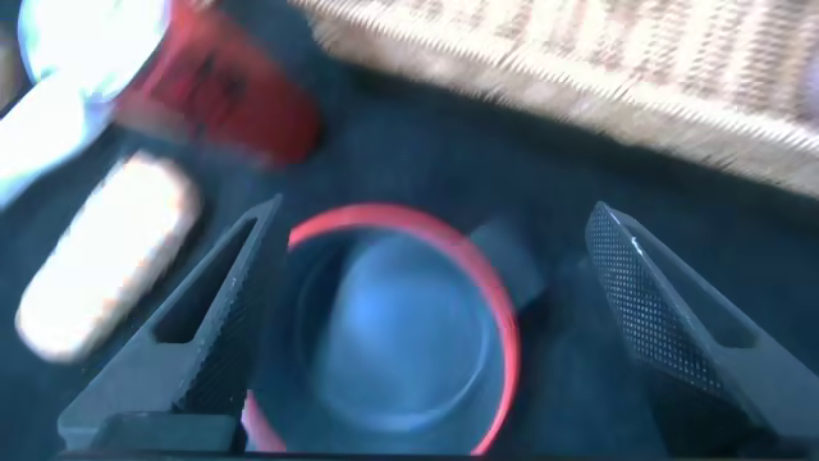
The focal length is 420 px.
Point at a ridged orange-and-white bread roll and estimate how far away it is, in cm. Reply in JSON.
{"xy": [111, 256], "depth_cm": 26.4}
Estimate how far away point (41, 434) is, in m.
0.309
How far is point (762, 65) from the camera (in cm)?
23.8
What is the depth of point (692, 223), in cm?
24.9
